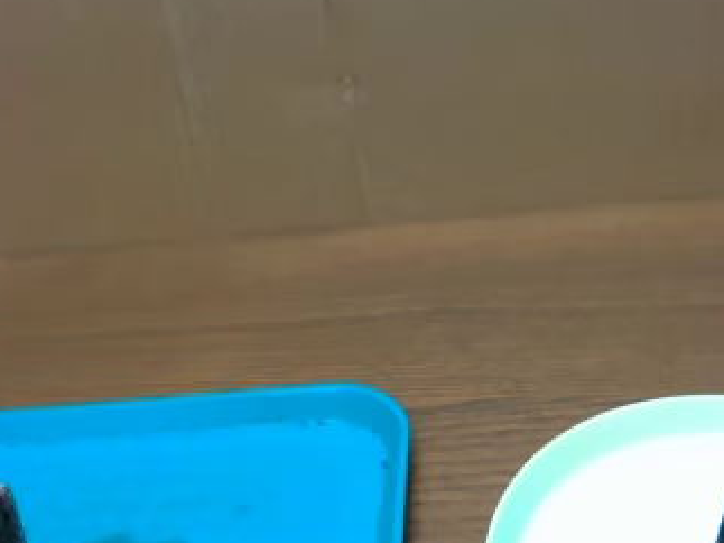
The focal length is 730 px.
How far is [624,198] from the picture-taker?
2.036 ft

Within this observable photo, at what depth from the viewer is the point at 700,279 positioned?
47.9 cm

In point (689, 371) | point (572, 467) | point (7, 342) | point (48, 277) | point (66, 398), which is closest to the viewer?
point (572, 467)

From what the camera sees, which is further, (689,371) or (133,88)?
(133,88)

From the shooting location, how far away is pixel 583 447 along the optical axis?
32.1cm

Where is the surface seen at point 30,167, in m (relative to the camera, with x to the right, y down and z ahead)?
(-0.330, -0.104, 0.721)

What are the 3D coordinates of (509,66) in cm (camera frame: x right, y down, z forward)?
(12.0, -16.7, 58.8)

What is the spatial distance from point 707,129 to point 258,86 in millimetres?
376

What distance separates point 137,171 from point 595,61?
42.6 centimetres

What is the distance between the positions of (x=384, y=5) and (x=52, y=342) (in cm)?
37.5

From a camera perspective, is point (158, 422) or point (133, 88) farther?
point (133, 88)

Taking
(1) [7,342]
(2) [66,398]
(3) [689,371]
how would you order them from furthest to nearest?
1. (1) [7,342]
2. (2) [66,398]
3. (3) [689,371]

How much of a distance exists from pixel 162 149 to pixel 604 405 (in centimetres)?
47.2

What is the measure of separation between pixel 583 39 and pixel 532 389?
0.306 m

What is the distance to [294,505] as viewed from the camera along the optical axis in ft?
1.178

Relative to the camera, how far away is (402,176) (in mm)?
648

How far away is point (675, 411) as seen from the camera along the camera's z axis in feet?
1.067

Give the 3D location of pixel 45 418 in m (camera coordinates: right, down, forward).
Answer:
(-0.195, 0.090, 0.450)

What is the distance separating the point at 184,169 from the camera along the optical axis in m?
0.688

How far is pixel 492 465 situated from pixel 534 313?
14.8 cm

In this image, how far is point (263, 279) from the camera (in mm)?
602

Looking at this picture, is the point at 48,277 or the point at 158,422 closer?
the point at 158,422

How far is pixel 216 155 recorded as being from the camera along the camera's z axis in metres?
0.676
